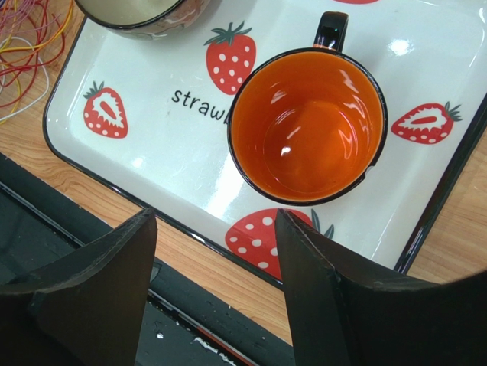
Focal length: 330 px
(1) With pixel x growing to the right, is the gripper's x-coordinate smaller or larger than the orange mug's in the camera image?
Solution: Smaller.
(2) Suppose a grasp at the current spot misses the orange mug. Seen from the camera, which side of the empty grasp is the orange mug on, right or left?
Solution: Right.
